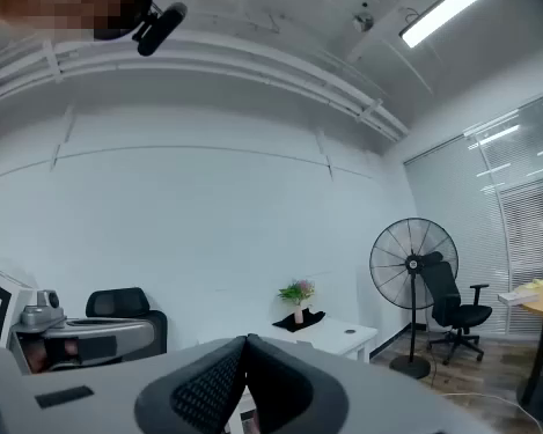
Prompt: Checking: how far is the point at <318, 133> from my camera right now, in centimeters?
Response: 199.6cm

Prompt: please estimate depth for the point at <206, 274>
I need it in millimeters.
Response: 1002mm

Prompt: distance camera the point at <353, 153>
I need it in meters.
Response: 2.239m

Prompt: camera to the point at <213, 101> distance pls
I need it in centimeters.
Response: 148.3cm

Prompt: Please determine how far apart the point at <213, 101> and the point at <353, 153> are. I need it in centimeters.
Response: 177.3cm

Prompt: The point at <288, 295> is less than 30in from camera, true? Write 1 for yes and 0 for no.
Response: 0

